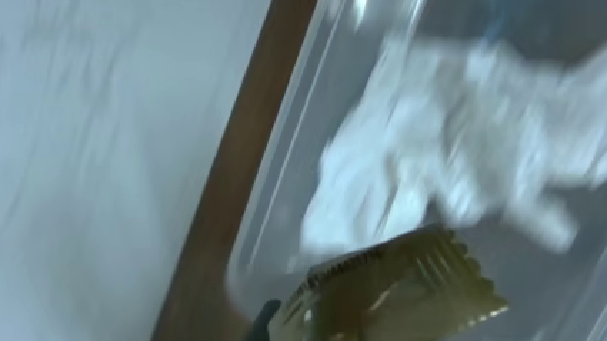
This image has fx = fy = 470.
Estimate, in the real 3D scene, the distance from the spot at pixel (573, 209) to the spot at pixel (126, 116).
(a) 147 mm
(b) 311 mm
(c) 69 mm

b

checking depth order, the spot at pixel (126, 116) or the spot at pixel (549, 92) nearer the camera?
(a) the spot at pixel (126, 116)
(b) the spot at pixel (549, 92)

b

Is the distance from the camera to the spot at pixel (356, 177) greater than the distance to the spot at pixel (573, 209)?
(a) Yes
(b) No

a

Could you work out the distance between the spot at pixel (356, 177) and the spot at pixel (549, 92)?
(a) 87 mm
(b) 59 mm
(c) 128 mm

c

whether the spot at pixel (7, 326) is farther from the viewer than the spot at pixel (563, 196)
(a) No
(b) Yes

b

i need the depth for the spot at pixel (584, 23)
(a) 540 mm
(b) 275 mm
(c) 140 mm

b

